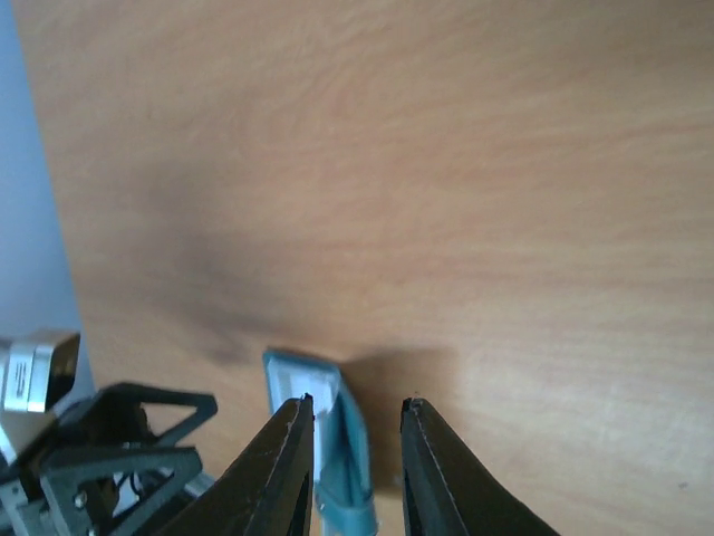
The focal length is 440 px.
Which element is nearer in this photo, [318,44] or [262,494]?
[262,494]

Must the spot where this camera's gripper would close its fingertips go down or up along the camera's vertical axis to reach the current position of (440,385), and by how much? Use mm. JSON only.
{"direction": "down", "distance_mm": 37}

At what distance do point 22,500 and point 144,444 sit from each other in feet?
0.32

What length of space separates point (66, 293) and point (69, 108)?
30.5 centimetres

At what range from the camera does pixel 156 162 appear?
409 millimetres

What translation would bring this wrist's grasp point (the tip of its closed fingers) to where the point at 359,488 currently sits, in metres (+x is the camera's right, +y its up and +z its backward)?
(0.003, -0.089, -0.145)

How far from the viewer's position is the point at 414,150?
0.23 metres

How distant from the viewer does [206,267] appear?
0.39 meters

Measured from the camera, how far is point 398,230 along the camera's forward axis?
0.25m

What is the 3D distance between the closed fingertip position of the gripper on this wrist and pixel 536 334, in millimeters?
147

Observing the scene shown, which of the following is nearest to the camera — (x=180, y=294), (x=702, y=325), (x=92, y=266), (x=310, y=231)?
(x=702, y=325)

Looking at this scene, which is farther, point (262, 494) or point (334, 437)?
point (334, 437)

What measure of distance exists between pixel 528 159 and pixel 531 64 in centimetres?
4.0

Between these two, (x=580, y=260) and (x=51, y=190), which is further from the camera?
(x=51, y=190)

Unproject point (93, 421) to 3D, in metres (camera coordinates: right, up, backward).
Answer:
(-0.180, -0.108, -0.299)

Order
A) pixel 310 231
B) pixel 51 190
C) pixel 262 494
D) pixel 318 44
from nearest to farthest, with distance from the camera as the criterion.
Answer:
pixel 262 494 → pixel 318 44 → pixel 310 231 → pixel 51 190

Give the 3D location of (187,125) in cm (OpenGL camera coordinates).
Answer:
(-13.8, 11.6, -36.5)

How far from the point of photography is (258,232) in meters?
0.33

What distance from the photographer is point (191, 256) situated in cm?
40.5

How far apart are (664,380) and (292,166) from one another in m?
0.23

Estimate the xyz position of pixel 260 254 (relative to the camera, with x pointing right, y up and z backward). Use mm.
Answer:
(-72, 8, -337)

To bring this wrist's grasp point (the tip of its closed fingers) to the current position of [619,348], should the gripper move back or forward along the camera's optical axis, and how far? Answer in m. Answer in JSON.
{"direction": "forward", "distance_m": 0.095}

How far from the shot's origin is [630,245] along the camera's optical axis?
17.9 cm

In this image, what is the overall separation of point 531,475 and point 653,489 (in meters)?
0.06

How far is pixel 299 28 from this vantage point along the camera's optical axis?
267 millimetres

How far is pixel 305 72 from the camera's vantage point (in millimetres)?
271

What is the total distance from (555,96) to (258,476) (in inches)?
7.42
